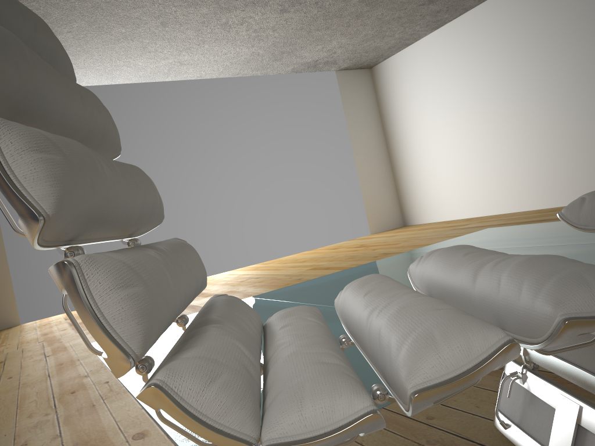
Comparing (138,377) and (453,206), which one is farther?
(453,206)

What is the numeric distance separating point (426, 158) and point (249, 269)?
9.67 feet

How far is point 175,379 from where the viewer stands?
1.64 feet

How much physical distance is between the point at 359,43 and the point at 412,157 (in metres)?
1.85

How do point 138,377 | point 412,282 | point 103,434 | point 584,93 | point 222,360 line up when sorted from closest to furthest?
point 222,360 → point 412,282 → point 103,434 → point 138,377 → point 584,93

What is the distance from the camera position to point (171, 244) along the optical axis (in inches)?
33.3

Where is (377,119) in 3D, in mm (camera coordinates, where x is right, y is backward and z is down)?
(1207, -7784, -1325)

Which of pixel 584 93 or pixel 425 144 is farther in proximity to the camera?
pixel 425 144

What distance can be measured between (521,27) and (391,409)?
5419 millimetres

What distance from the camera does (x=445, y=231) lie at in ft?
18.2

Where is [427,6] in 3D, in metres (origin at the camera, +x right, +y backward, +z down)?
(1.43, -5.66, -2.21)

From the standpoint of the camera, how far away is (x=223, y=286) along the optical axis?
480 centimetres

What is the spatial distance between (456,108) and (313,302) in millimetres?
4461

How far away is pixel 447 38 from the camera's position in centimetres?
647

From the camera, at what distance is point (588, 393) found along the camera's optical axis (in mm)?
1120

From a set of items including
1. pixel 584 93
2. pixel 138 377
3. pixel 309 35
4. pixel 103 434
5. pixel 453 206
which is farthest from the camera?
pixel 453 206

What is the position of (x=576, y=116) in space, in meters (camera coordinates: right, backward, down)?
(2.82, -5.22, -0.92)

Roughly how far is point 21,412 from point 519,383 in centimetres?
182

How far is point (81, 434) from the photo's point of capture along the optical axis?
155cm

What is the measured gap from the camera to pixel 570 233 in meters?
3.47

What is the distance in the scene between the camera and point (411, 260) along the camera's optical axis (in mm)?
3830

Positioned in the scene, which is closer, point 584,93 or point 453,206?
point 584,93

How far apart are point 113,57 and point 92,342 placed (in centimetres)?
314
